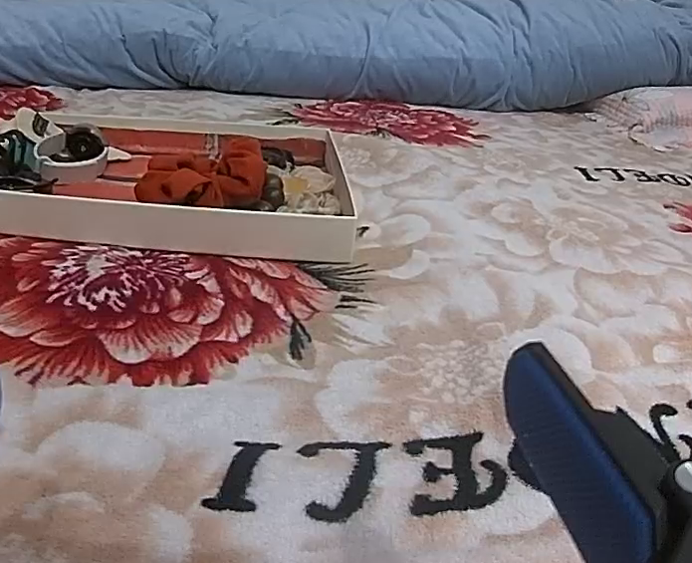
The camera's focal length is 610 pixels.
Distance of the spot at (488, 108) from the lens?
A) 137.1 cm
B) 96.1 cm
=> B
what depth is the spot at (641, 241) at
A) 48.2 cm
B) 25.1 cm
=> A
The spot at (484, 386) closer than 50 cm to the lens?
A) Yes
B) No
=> A
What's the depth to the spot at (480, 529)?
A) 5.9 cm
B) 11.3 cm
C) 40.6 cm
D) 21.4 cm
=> D
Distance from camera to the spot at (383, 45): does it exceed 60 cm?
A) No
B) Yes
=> B
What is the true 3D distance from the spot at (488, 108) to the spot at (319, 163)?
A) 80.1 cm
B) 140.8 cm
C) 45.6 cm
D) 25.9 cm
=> C
